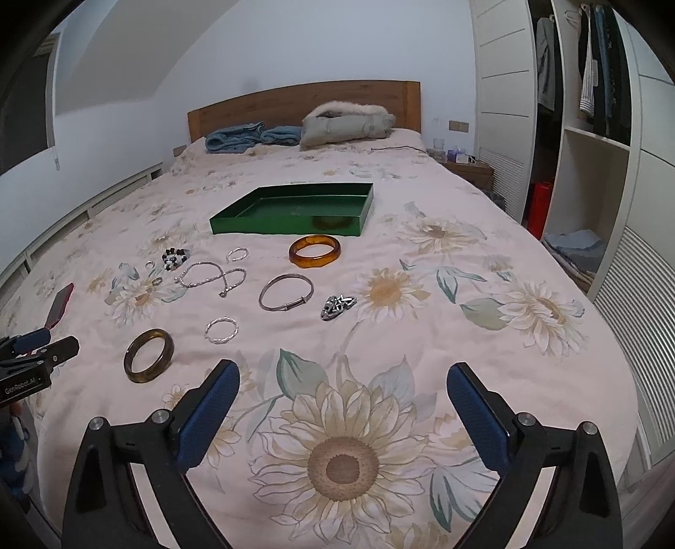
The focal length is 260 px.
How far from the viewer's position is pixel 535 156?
3.326ft

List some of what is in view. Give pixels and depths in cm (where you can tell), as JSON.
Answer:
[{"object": "silver bangle", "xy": [285, 292]}, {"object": "twisted silver bracelet", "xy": [221, 330]}, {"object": "wardrobe", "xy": [590, 148]}, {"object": "dark brown bangle", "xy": [148, 356]}, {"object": "green tray", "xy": [291, 222], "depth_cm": 42.3}, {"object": "brooch", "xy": [336, 306], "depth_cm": 28.5}]

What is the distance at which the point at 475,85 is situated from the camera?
1.36 metres

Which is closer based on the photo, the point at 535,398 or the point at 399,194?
the point at 535,398

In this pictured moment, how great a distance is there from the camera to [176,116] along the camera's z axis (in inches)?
61.44

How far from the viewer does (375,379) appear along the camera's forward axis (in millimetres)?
209

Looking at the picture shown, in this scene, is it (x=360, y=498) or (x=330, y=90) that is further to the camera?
(x=330, y=90)

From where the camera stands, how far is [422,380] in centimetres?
20.4

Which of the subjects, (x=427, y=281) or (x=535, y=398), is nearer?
(x=535, y=398)

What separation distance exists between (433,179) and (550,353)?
2.162ft

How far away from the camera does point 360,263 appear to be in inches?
13.66

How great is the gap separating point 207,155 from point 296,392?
1.79 metres

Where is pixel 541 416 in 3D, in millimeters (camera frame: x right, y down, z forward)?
(168, 109, 153)

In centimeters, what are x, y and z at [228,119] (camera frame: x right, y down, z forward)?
(-90.6, -133.3, 159.8)

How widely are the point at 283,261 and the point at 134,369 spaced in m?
0.25

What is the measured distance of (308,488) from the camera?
0.14 m

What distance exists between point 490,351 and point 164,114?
273.6cm

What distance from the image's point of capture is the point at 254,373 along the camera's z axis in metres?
0.22
